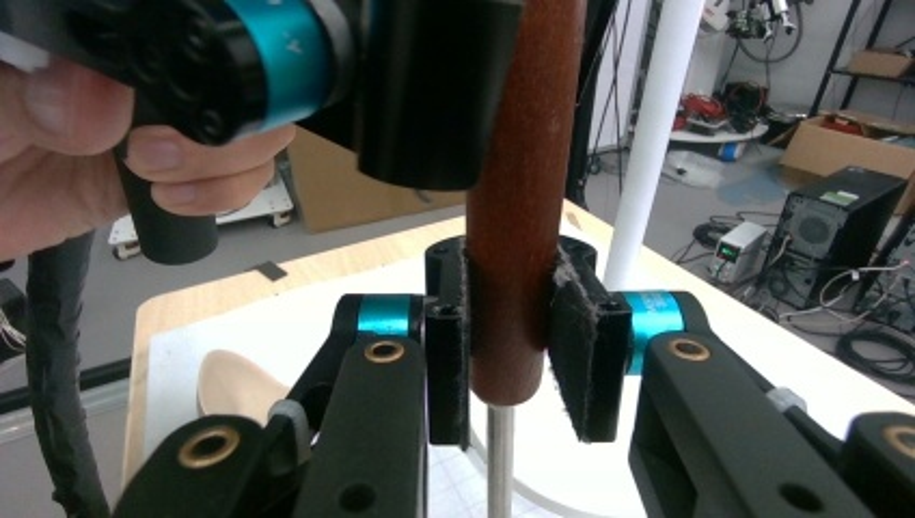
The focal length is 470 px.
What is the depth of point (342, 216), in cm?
193.1
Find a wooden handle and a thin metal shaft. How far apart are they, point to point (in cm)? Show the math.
Wooden handle: at (516, 195), depth ~ 8.3 cm
Thin metal shaft: at (499, 415), depth ~ 11.7 cm
Gap across the image ~ 5.0 cm
Depth gap = 11.7 - 8.3 = 3.4 cm
Total distance = sqrt(gap across the image**2 + depth gap**2) = sqrt(5.0**2 + 3.4**2) = 6.0 cm
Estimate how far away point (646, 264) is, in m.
0.560
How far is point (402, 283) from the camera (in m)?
0.528
